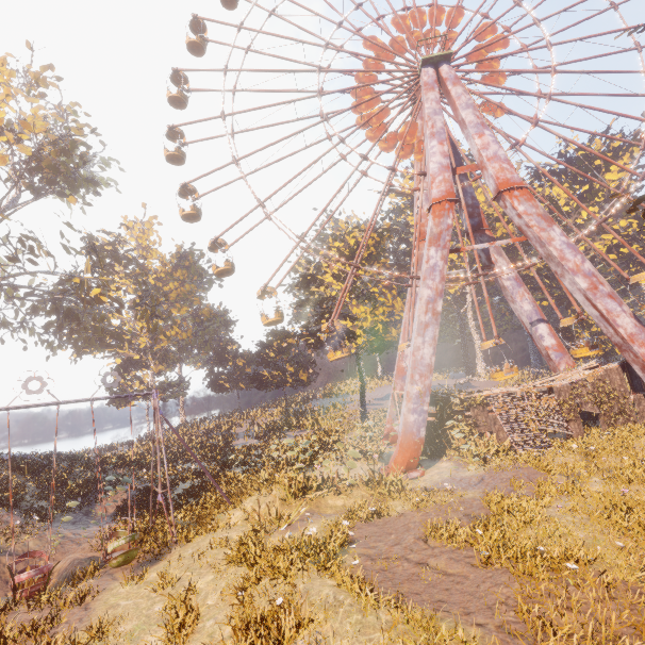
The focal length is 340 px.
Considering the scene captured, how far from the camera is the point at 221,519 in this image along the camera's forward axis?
15.0 meters

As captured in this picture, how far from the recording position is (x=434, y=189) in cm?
2195

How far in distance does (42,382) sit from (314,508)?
39.0ft

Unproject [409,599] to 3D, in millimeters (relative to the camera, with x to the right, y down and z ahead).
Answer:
(1983, 6374, 7862)

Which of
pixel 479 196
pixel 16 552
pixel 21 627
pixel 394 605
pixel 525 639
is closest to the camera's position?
pixel 525 639

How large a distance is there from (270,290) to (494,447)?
16.9 m

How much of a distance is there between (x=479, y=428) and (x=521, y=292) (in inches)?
471

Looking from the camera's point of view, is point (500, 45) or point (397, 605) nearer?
point (397, 605)

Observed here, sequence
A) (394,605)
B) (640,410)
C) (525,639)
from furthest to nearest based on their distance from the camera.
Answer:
(640,410) → (394,605) → (525,639)

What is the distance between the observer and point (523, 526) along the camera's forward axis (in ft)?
33.2

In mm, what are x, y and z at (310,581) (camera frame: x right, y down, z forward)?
(-309, 6324, 8318)

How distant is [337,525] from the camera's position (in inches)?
460

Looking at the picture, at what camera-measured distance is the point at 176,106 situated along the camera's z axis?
2976 centimetres

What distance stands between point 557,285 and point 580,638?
4767cm

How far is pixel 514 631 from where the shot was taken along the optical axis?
20.1ft

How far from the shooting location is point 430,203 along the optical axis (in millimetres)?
22385

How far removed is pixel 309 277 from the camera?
114 ft

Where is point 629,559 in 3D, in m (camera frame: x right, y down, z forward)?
(7.61, 5.88, 8.55)

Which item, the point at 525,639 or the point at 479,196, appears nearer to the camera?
the point at 525,639

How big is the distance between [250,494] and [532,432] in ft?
49.5

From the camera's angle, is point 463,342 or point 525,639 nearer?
point 525,639

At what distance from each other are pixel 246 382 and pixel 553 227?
43.8m

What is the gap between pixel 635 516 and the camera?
1052 centimetres
